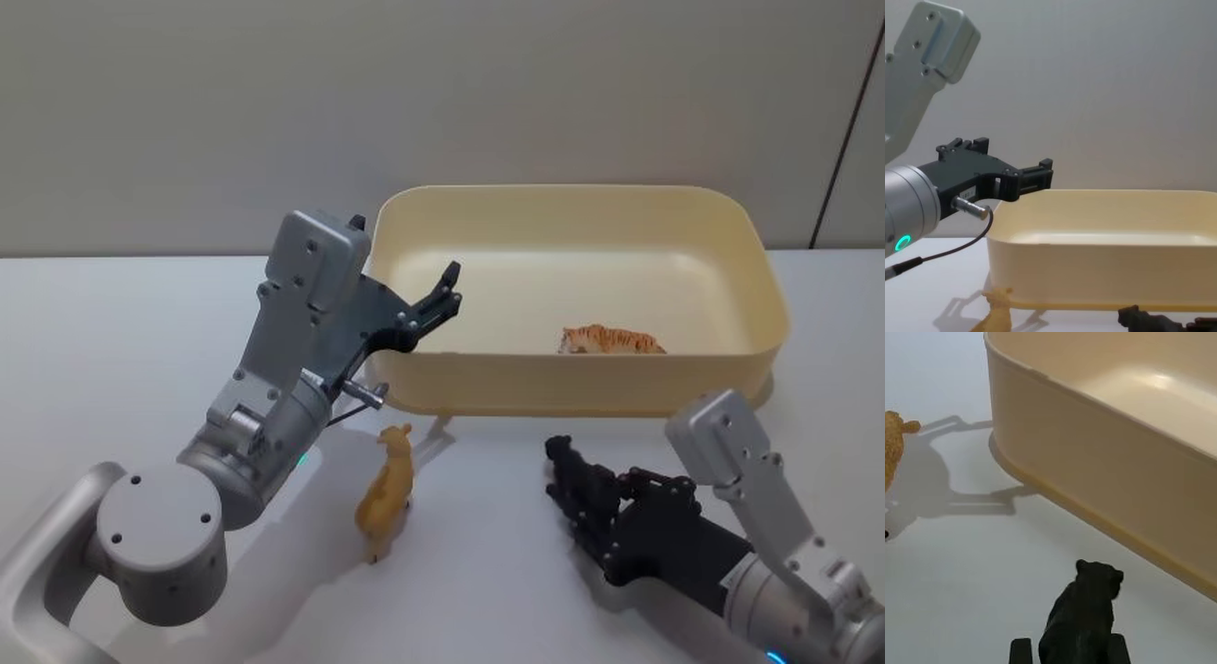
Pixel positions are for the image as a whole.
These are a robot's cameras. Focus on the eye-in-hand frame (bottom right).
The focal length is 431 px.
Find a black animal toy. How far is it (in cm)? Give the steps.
Pixel: (1077, 640)
Opposite edges: (1039, 647), (1105, 657)
Size in pixels = sqrt((1105 - 1039)**2 + (657 - 647)**2) = 67 px
Real size ~ 2.5 cm
Depth = focal length * real size / size in pixels = 431 * 2.5 / 67 = 16.1 cm
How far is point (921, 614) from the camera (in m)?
0.214
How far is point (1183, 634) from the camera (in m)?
0.223
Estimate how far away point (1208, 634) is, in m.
0.225
